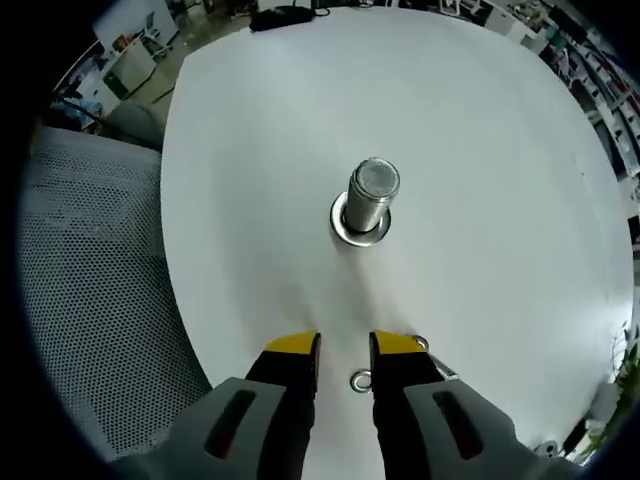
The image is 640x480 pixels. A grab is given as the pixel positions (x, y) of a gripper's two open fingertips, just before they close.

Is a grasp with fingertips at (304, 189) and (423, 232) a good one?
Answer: Yes

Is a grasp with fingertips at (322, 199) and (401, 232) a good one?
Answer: Yes

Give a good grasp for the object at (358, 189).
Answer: [[314, 227], [414, 189]]

